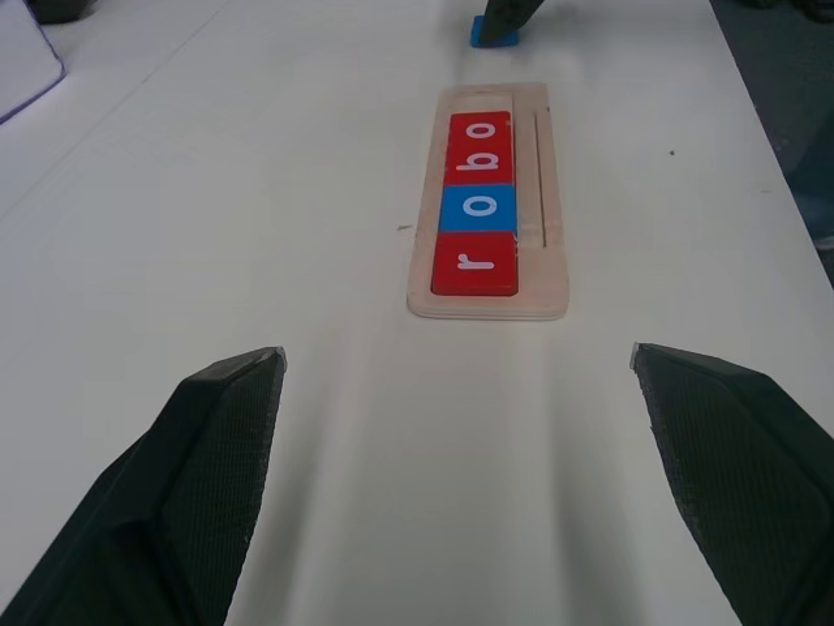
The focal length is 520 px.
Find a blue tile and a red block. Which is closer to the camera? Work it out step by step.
Blue tile: pixel (473, 208), depth ≈ 21.3 cm
Red block: pixel (476, 264), depth ≈ 19.2 cm
Compare the depths: 19.2 < 21.3
Closer to the camera: red block
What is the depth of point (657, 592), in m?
0.122
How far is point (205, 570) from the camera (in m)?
0.067
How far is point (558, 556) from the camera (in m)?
0.132
